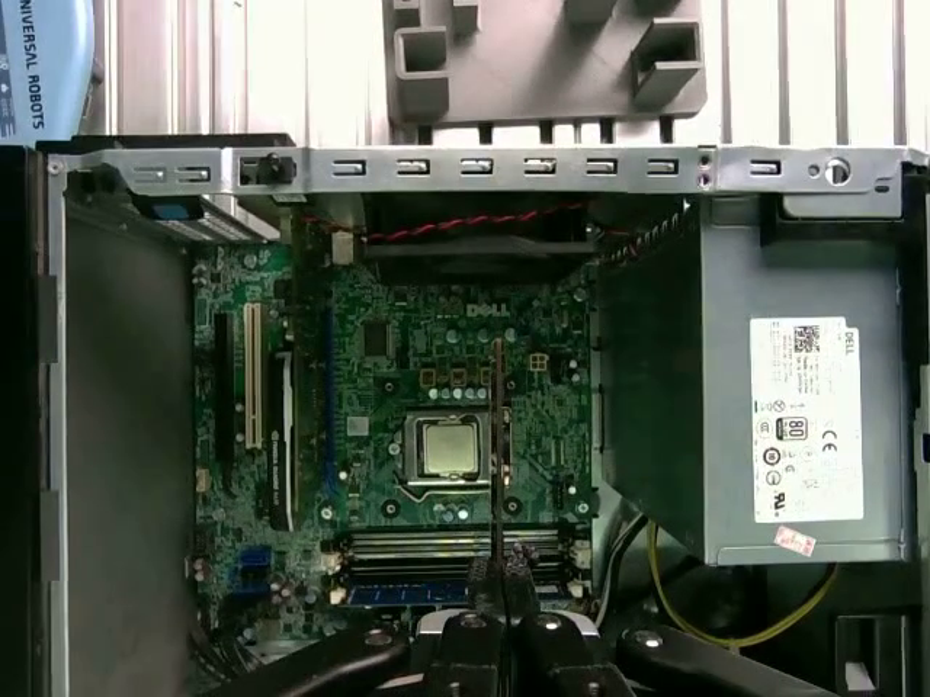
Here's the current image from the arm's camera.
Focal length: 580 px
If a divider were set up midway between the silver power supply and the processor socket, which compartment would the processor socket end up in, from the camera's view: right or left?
left
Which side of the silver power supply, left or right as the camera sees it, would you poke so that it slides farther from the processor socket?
left
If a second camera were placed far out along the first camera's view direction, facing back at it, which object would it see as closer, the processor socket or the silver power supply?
the processor socket
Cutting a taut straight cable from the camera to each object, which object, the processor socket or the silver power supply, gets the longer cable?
the processor socket
